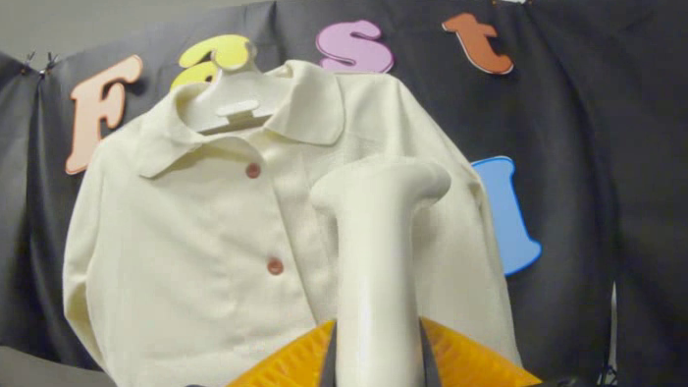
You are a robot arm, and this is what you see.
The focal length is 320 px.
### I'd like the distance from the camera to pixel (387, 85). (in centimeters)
The camera is 36.8cm from pixel (387, 85).

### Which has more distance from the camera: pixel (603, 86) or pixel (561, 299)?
Pixel (603, 86) sits farther back.

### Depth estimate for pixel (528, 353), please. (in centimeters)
55.2cm from the camera.

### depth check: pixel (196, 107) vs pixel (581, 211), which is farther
pixel (581, 211)

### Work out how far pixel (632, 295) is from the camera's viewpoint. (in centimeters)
Pixel (632, 295) sits about 57.8cm away.

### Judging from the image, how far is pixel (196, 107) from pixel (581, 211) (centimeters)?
About 81.3cm, straight-line.

